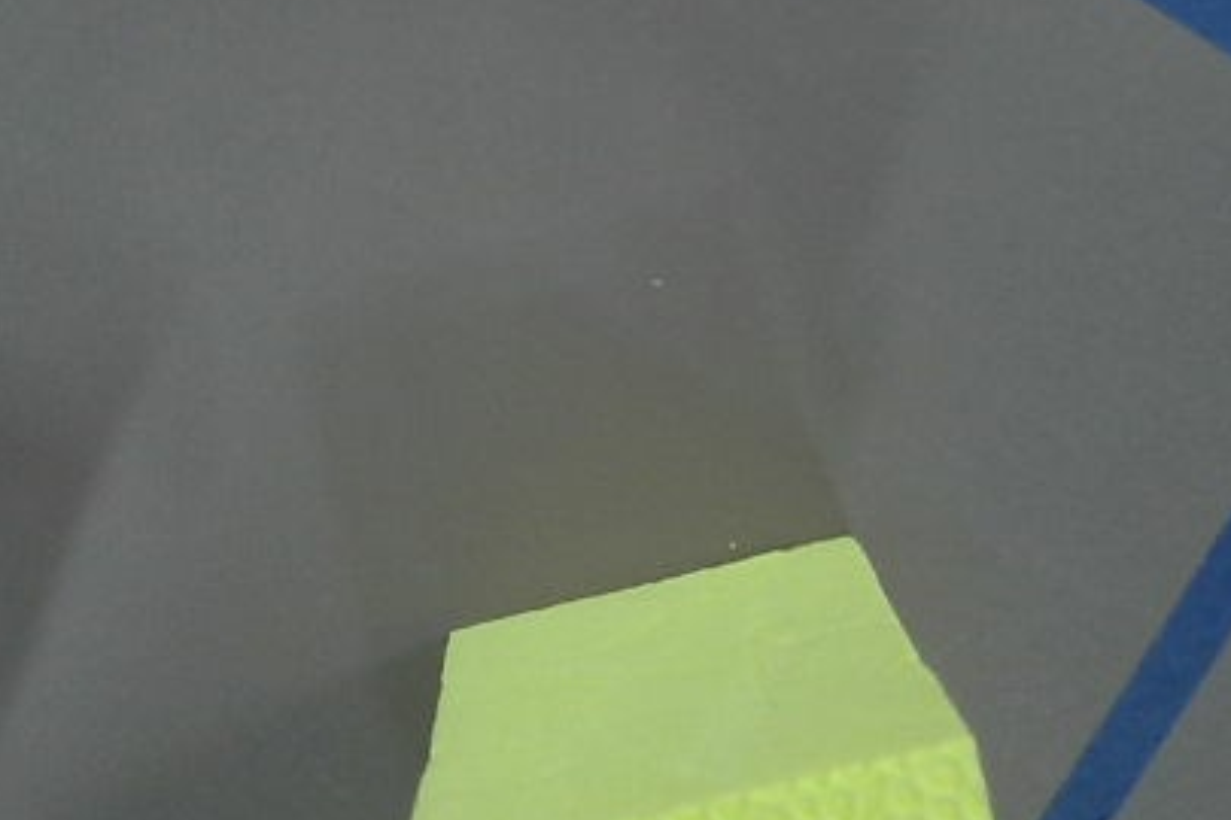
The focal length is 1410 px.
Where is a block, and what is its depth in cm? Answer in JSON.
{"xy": [700, 785], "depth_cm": 14.1}
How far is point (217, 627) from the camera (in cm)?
20.0
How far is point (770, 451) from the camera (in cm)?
20.1
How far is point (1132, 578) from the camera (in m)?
0.207
